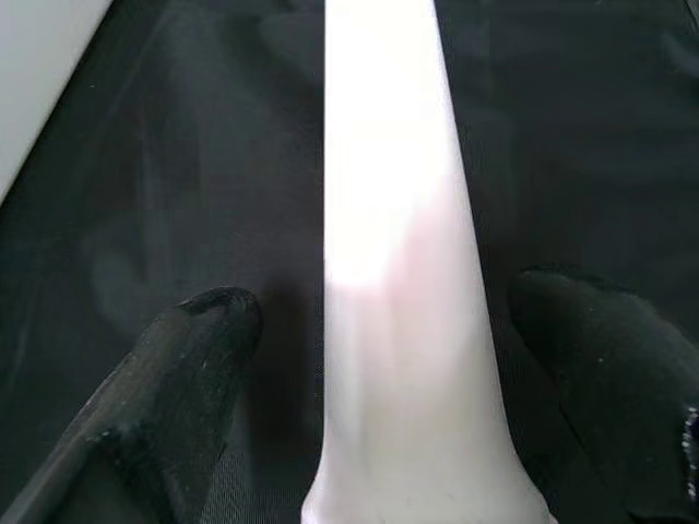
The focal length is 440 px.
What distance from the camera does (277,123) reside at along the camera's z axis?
5.62 inches

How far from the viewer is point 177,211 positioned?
0.133 meters

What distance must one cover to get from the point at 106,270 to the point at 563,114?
147 millimetres

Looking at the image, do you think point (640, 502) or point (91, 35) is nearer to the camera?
point (640, 502)

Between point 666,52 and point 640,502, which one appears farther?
point 666,52

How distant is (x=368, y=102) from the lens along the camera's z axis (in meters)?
0.117

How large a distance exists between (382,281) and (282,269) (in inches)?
1.52

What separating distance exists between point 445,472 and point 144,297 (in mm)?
90

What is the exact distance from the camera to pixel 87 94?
0.498 ft

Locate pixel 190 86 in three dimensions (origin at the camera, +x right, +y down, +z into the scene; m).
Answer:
(-0.055, -0.058, 0.150)

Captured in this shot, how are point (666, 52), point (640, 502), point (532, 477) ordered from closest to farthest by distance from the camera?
point (640, 502), point (532, 477), point (666, 52)

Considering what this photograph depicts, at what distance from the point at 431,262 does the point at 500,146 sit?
60 millimetres

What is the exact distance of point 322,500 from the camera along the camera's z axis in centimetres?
8.2

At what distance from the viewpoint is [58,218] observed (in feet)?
0.437

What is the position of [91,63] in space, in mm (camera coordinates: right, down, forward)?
(-93, -69, 156)

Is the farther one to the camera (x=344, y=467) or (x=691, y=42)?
(x=691, y=42)

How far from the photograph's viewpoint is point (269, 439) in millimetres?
102

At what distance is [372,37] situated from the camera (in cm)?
12.6

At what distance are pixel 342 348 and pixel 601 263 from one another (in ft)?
0.253

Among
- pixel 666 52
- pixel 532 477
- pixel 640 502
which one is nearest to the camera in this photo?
pixel 640 502

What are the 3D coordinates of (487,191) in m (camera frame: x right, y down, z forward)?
(0.040, -0.019, 0.129)

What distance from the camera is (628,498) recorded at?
0.064 m

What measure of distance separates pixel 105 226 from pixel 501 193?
11.9 centimetres
